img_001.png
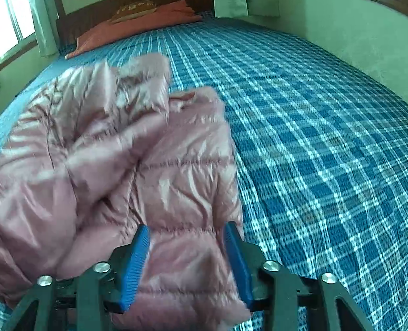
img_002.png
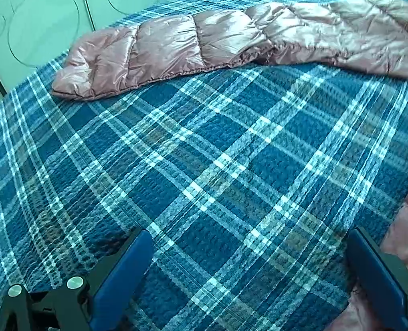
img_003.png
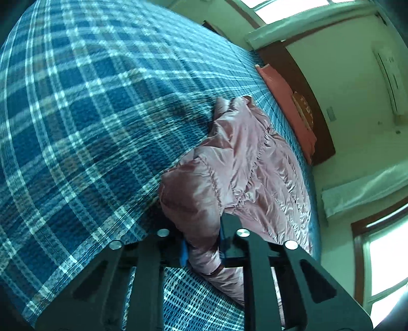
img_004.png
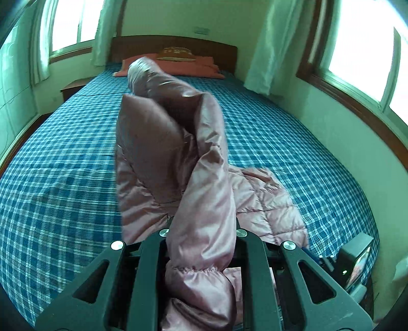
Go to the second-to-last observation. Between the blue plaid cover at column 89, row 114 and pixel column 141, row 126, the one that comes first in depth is the blue plaid cover at column 89, row 114.
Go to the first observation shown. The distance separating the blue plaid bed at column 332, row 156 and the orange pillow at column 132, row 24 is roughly 145.6 cm.
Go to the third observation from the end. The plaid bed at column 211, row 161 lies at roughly 14.4 cm from the camera.
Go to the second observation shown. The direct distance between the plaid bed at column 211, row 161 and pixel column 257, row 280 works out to 7.1 cm.
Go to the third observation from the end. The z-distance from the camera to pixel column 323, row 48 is 18.1 cm.
